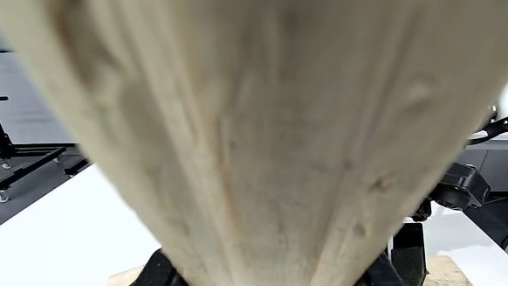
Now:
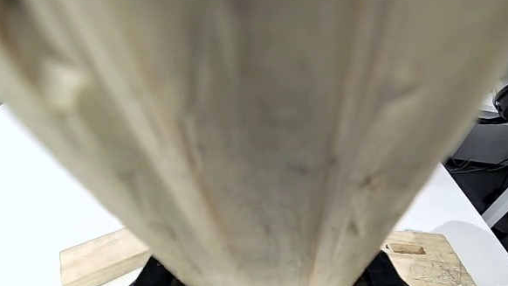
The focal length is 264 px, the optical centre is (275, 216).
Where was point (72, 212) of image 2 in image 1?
[122, 262]
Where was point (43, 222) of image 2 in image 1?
[99, 272]
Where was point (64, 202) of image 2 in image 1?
[115, 256]
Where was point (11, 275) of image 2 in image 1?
out of view
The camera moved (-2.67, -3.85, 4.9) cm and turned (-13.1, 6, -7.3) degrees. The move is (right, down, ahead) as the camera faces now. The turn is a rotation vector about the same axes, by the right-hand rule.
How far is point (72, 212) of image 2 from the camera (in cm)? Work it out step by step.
Match in image 1: (122, 262)
Lens distortion: small
With the camera's turn undone = (122, 262) rotated by (13.1, -6, 7.3) degrees = (82, 179)
Parallax in y = 179 − 212 = -33 px
Pixels from centre = 179 − 216 = -37 px
Depth = (focal length × move down − pixels from centre × move ahead) ÷ parallax = (264 × (-3.85) − (-37) × 4.9) ÷ (-33) = (-1016.4 − (-181.3)) ÷ (-33) = -835.1 ÷ (-33) = 25.3 cm
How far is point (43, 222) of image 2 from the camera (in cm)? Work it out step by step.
Match in image 1: (99, 272)
Lens distortion: small
With the camera's turn undone = (99, 272) rotated by (13.1, -6, 7.3) degrees = (56, 187)
Parallax in y = 187 − 222 = -35 px
Pixels from centre = 187 − 216 = -29 px
Depth = (focal length × move down − pixels from centre × move ahead) ÷ parallax = (264 × (-3.85) − (-29) × 4.9) ÷ (-35) = (-1016.4 − (-142.1)) ÷ (-35) = -874.3 ÷ (-35) = 25.0 cm
